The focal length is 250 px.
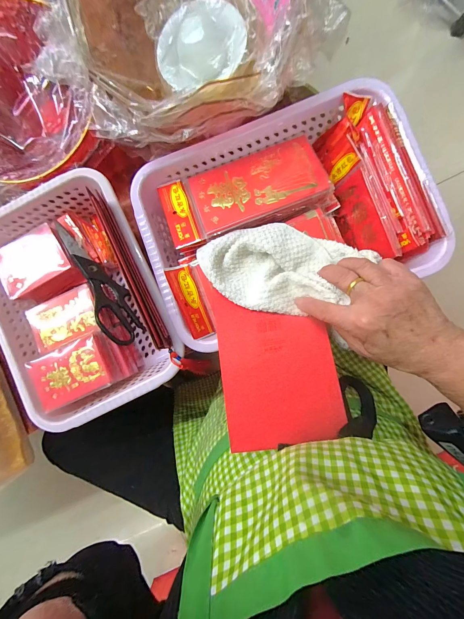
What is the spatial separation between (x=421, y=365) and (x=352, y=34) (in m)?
1.487

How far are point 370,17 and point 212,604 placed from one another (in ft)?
5.480

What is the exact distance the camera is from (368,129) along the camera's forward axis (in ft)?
1.007

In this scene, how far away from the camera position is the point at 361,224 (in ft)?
1.084

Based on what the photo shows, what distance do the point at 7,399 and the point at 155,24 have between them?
1.927 ft

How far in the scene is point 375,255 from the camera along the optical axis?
0.266 metres

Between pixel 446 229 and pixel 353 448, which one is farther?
pixel 446 229

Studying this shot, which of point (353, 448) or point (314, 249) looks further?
point (314, 249)

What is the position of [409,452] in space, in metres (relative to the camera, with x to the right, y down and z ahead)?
(0.150, 0.121, 0.216)

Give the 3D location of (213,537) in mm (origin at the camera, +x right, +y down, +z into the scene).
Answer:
(-14, 178, 199)

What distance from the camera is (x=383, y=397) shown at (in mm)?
384

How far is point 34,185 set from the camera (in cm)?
35.2

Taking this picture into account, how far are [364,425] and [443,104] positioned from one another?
1.404 metres

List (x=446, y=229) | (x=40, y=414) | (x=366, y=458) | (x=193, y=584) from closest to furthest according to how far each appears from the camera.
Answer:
(x=193, y=584)
(x=366, y=458)
(x=446, y=229)
(x=40, y=414)

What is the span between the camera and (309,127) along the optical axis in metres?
0.331

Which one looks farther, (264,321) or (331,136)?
(331,136)

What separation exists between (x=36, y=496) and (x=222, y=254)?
4.952ft

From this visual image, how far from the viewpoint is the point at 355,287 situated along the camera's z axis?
0.237 metres

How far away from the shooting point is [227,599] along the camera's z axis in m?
0.162

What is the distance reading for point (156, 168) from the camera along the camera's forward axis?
32.4 cm

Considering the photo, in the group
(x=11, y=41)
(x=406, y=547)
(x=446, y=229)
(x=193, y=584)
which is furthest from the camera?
(x=11, y=41)

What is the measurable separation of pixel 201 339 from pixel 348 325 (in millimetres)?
164

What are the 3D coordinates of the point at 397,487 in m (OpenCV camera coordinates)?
(0.118, 0.127, 0.182)
